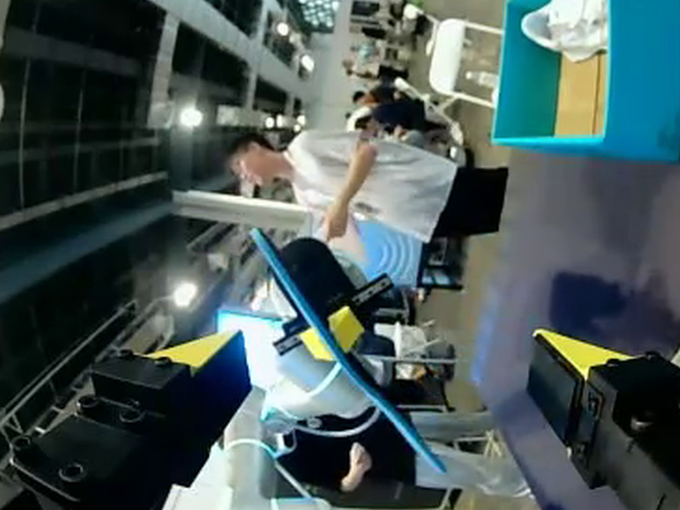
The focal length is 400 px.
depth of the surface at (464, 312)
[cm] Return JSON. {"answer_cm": 359.7}
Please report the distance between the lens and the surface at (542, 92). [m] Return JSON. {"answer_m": 0.649}
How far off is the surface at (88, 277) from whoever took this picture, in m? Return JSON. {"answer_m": 4.213}
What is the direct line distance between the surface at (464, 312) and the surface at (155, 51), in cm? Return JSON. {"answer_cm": 517.0}
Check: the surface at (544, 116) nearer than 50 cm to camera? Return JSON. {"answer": false}
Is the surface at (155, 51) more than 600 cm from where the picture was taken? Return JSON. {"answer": false}
